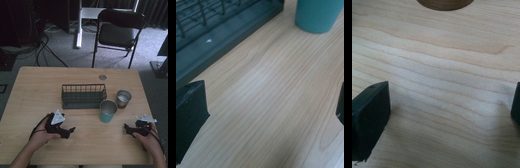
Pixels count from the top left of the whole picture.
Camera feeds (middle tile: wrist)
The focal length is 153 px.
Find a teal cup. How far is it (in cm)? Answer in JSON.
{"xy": [318, 14], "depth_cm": 20.2}
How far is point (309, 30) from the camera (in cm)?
22.6
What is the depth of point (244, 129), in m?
0.143
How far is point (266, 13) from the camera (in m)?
0.237
